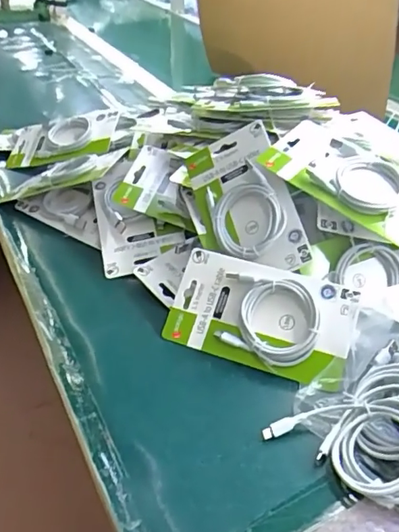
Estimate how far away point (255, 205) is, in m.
0.548
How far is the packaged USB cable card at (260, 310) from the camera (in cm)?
50.5
